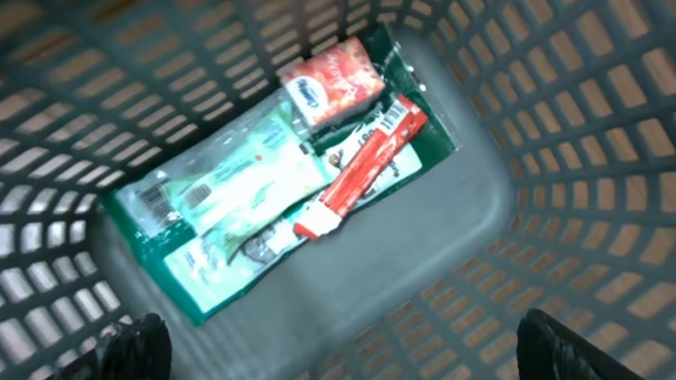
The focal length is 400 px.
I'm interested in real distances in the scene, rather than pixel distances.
### How far is pixel (591, 301) located from pixel (618, 66)? No need to be exact. Answer in a sentence.
The estimated distance from pixel (618, 66) to pixel (591, 301) is 14 centimetres.

### How far is pixel (661, 196) located from pixel (38, 110)? No need to be exact. Answer in a sentence.
The estimated distance from pixel (38, 110) to pixel (661, 196) is 35 centimetres.

### How far is pixel (451, 316) located from pixel (661, 101)? No need to be exact. Answer in a sentence.
The estimated distance from pixel (661, 101) to pixel (451, 316) is 19 centimetres.

### Does pixel (619, 216) lie beyond 40 centimetres of the camera? Write 1 for yes and 0 for no.
0

### i need the depth for pixel (38, 110)
No need to be exact. Answer in a sentence.
Pixel (38, 110) is at a depth of 21 centimetres.

### Find the distance between pixel (451, 316) and the camera. No need to be exact. Answer in a sentence.
From where the picture was taken, pixel (451, 316) is about 30 centimetres away.

